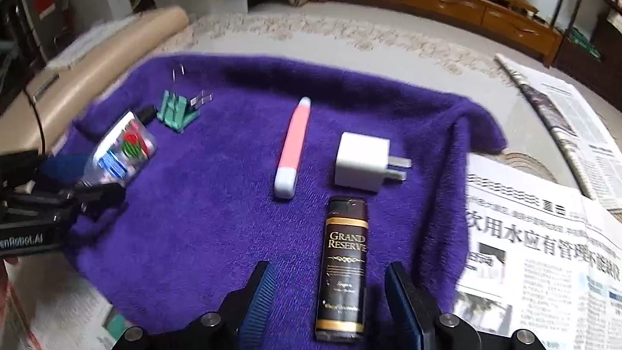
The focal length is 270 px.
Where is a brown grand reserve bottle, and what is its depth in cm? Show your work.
Pixel: (344, 251)
Endpoints: (320, 267), (365, 271)
Size in the image = √((365 − 320)² + (271 − 267)²) = 45 px
Actual size ≈ 2.2 cm
Depth = focal length × actual size ÷ size in the image = 270 × 2.2 ÷ 45 = 13.2 cm
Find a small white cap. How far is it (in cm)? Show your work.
Pixel: (286, 176)
Endpoints: (282, 198), (287, 167)
Size in the image = √((287 − 282)² + (198 − 167)²) = 31 px
Actual size ≈ 1.9 cm
Depth = focal length × actual size ÷ size in the image = 270 × 1.9 ÷ 31 = 16.5 cm
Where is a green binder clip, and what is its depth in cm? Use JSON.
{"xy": [176, 112], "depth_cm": 19.8}
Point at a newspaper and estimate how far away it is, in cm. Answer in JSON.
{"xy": [554, 267], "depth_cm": 13.6}
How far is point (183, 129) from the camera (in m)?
0.202
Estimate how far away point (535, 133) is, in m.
0.216
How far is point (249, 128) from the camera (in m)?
0.199
